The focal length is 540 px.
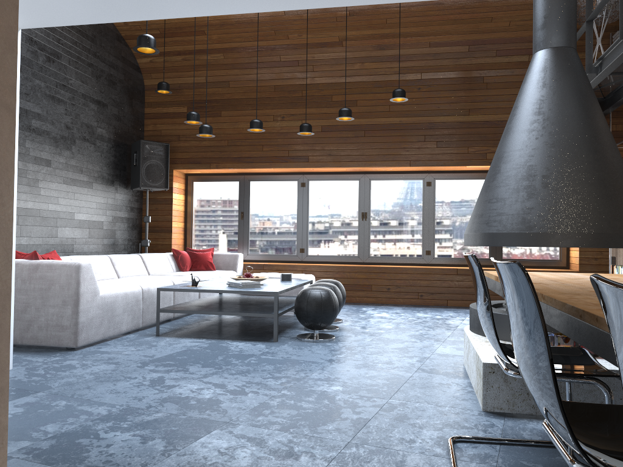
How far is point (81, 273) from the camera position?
4157 millimetres

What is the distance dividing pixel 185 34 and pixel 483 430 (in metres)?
6.87

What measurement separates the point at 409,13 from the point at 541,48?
11.8ft

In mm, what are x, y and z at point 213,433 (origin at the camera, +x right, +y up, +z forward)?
(-435, -895, 2404)

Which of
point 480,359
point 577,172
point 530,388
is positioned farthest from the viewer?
point 577,172

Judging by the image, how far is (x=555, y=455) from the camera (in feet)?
7.24

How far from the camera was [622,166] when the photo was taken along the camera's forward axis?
11.3ft

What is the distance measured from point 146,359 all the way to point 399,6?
534 centimetres

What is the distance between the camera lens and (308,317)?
4676 mm

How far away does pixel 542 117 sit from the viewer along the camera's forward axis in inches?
138

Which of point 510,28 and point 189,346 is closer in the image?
point 189,346

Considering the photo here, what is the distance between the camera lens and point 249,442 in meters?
2.30

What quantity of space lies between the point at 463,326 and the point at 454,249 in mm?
2456

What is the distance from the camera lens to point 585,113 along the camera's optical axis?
3.46m

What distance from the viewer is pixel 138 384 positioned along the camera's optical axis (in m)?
3.20

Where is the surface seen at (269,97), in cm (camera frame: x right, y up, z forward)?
(-62, 202, 808)

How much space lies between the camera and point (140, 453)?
2.16m

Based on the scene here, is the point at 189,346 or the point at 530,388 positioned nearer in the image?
the point at 530,388

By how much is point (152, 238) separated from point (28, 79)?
3091mm

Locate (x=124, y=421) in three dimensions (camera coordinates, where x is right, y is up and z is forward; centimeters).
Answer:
(-88, -89, 254)

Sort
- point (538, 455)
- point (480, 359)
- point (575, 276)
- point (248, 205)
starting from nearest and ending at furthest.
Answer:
point (538, 455), point (575, 276), point (480, 359), point (248, 205)

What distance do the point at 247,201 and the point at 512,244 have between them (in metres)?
5.72

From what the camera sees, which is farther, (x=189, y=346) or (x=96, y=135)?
(x=96, y=135)
